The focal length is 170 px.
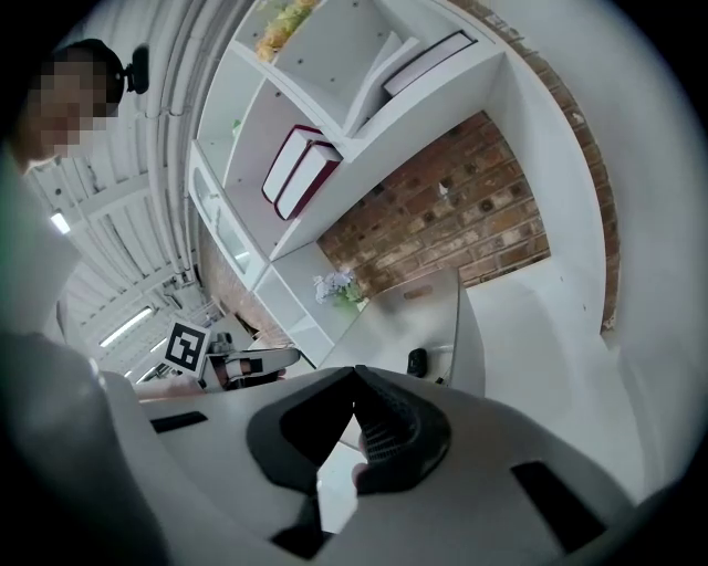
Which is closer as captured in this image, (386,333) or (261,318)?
(386,333)

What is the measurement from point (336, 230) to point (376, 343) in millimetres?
482

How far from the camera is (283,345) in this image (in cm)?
174.3

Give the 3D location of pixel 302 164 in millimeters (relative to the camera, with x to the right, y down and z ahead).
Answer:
(-92, -215, 252)

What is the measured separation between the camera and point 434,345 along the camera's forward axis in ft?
1.514

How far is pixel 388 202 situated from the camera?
0.527 meters

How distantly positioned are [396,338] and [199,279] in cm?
402.1

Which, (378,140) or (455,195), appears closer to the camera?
(378,140)

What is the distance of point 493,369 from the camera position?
281 millimetres

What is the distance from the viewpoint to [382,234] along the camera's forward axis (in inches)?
23.63

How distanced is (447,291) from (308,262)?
1.533 feet

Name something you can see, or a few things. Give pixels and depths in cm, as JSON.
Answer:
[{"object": "box", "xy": [434, 316], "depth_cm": 42.2}]

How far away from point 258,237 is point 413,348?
616 millimetres

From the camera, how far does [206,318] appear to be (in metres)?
2.047

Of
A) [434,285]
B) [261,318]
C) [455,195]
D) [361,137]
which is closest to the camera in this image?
[361,137]

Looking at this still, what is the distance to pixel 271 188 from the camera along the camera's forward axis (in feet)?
1.016

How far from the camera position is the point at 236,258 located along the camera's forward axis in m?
0.622

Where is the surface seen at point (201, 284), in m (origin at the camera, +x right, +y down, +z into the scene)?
(-3.271, -0.019, 2.854)
